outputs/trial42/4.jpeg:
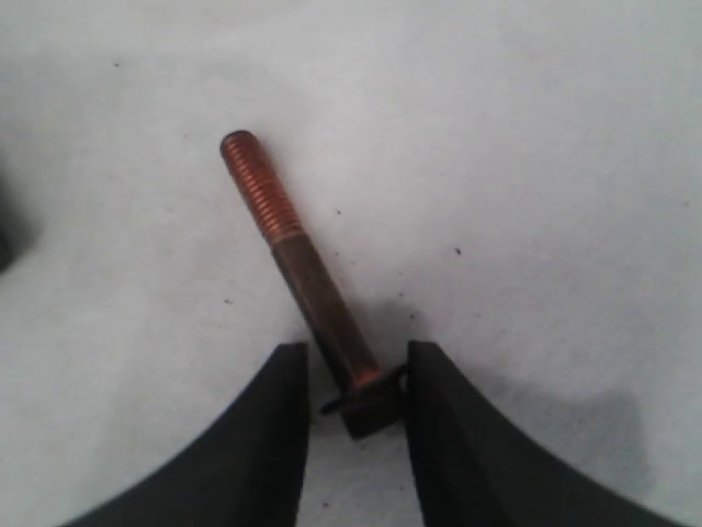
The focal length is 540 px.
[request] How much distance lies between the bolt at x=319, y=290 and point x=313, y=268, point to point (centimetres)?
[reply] 0.5
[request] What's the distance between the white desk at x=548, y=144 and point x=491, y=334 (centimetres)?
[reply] 4.9
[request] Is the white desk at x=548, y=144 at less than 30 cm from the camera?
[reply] Yes
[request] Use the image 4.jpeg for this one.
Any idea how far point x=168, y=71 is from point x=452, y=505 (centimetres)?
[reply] 11.9
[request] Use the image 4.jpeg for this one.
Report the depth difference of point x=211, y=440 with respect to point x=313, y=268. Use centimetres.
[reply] -4.0
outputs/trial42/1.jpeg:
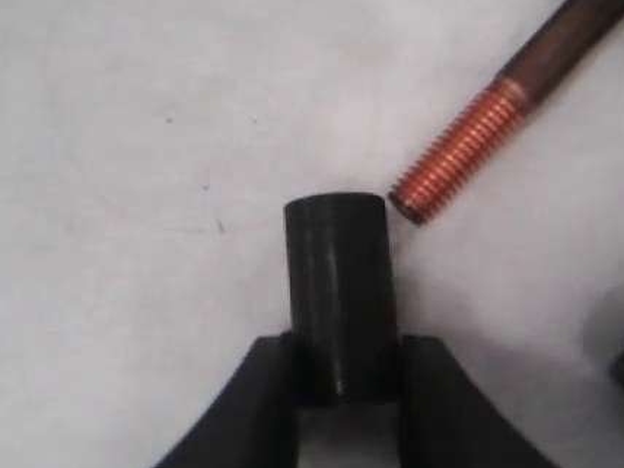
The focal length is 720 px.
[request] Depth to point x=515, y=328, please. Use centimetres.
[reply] 12.7
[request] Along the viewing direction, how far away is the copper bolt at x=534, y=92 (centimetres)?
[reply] 12.3
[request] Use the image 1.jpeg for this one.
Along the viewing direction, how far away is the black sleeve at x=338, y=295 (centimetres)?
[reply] 11.3
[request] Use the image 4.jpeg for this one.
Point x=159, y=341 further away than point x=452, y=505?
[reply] Yes
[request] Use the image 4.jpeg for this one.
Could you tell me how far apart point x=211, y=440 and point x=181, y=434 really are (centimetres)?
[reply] 5.4
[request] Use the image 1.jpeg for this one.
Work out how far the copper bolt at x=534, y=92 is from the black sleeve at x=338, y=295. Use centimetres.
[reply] 4.9
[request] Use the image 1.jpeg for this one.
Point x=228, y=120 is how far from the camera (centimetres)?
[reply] 13.9
